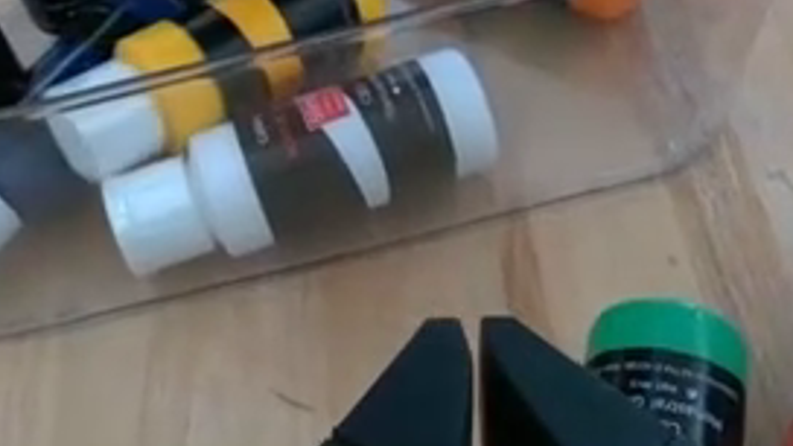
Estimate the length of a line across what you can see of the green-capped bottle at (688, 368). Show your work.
Physical span ≈ 3.3 cm
Edges: (600, 316), (746, 402)
Span in pixels = √((746 − 600)² + (402 − 316)²) = 169 px
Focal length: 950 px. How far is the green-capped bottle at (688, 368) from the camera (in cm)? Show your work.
Depth = focal length × physical span ÷ span in pixels = 950 × 3.3 ÷ 169 = 18.6 cm
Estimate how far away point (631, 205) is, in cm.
25.7
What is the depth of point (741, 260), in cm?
24.1
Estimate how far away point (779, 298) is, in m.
0.233
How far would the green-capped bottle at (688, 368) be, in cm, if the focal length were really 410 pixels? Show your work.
Depth = focal length × physical span ÷ span in pixels = 410 × 3.3 ÷ 169 = 8.0 cm
